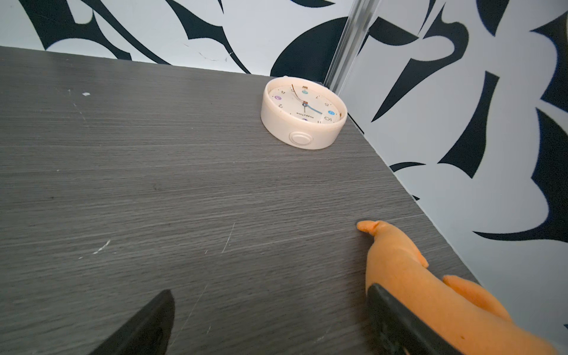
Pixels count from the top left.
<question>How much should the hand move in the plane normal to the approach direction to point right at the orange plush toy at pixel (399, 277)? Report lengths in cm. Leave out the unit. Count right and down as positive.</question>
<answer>[8.0, 2.5]</answer>
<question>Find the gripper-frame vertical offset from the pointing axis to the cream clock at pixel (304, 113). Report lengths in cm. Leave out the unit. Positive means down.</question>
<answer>-4.0</answer>
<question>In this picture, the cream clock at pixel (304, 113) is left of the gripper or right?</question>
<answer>right</answer>
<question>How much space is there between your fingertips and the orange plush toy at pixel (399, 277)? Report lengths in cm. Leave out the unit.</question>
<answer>8.8</answer>
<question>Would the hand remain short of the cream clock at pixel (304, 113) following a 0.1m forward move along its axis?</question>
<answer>yes</answer>
